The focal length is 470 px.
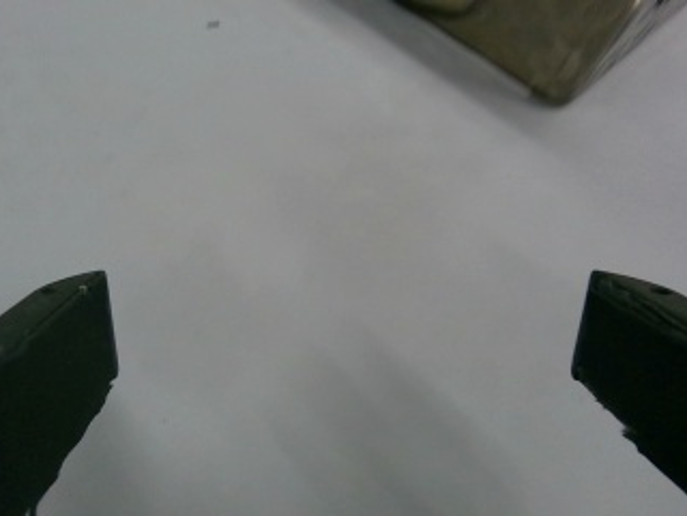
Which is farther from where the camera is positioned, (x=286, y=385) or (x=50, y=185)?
(x=50, y=185)

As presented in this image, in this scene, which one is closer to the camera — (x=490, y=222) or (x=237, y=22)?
(x=490, y=222)

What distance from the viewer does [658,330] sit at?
7.5 centimetres

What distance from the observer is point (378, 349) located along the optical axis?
14.6 centimetres

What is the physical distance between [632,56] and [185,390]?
235mm

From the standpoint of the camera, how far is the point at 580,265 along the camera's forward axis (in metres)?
0.17

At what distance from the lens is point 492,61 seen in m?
0.20

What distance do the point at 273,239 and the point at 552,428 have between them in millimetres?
103

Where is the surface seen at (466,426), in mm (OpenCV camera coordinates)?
(35, 49, 139)

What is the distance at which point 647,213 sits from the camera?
18.1 centimetres

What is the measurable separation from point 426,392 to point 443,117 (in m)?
0.11

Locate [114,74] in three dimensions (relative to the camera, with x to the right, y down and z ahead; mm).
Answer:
(-96, -77, 187)

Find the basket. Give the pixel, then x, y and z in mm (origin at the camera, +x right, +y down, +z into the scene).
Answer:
[544,41], at (75, -82, 183)

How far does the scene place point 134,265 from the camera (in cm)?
14.9

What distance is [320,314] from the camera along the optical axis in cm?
14.9

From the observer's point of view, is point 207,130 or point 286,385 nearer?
point 286,385

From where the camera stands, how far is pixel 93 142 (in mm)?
170

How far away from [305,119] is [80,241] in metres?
0.10
